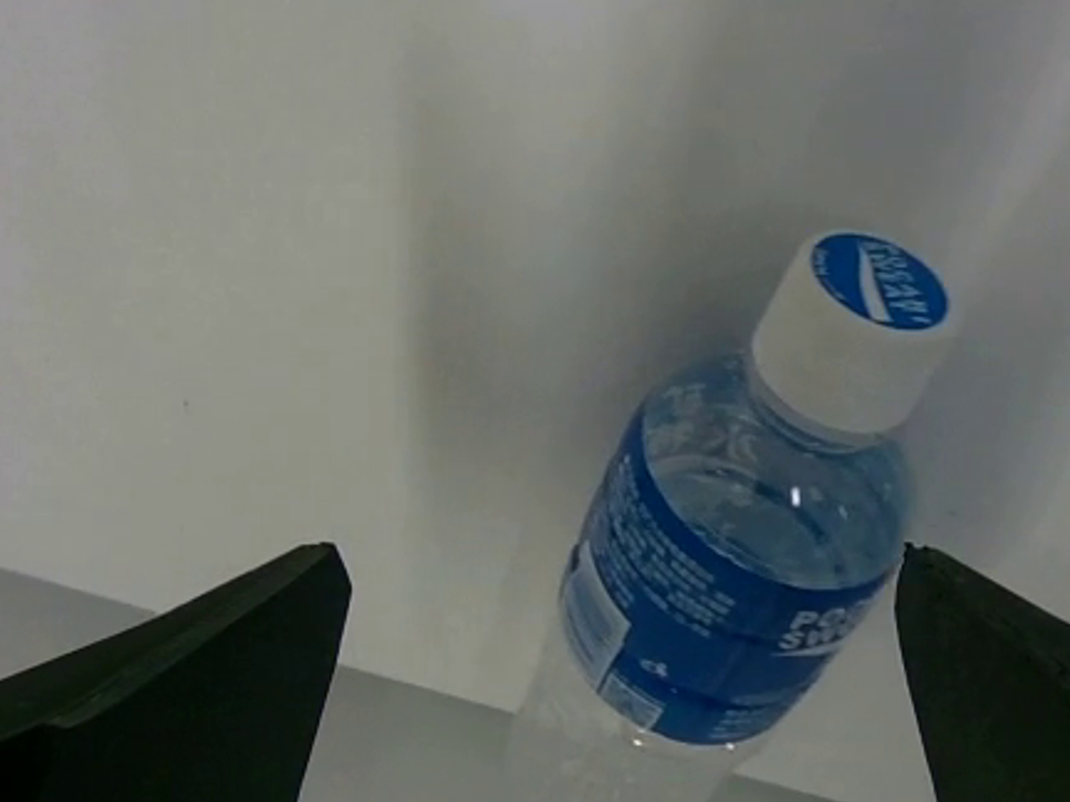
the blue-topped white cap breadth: 0.029 metres.
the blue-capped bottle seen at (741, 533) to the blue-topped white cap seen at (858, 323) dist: 0.047 metres.
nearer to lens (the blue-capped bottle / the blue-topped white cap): The blue-topped white cap.
